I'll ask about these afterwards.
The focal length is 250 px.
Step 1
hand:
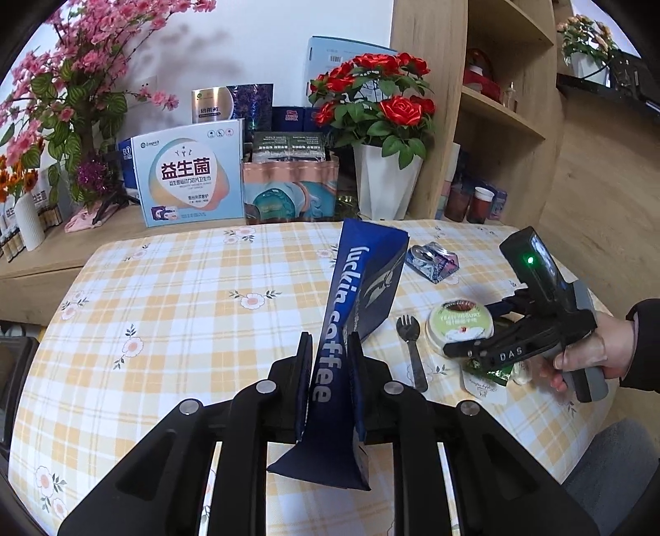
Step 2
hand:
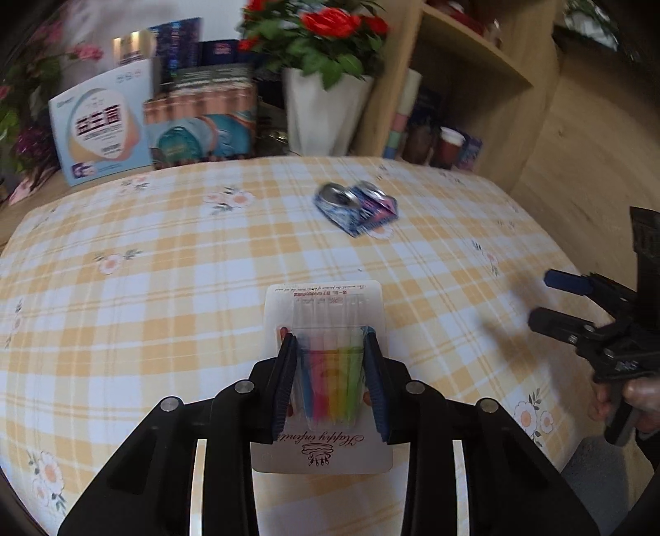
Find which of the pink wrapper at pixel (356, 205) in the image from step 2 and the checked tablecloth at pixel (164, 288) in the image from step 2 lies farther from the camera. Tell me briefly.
The pink wrapper is further away.
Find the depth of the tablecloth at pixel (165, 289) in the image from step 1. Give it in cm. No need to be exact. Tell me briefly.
It's about 31 cm away.
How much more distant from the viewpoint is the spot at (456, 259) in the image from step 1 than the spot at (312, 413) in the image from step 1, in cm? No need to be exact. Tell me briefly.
Just about 34 cm.
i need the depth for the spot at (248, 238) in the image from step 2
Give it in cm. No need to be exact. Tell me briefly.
Approximately 25 cm.
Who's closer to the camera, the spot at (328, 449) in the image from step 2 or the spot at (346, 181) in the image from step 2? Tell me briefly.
The spot at (328, 449) in the image from step 2 is the nearer one.
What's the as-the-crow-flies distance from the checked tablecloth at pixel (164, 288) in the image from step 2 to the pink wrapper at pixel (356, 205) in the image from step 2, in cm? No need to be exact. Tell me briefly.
roughly 22 cm
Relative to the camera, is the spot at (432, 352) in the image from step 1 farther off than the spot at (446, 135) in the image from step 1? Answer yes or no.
No
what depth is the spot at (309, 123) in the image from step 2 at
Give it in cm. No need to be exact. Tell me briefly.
I'd say 41 cm.
